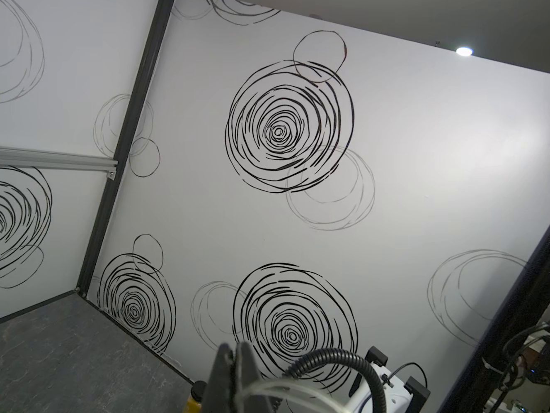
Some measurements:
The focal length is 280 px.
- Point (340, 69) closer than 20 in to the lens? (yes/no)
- No.
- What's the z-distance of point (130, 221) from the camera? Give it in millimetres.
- 836 mm.
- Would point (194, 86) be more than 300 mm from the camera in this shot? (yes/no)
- Yes.
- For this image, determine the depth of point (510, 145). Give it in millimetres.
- 615 mm.
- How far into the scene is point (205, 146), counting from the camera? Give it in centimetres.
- 75.9 cm.
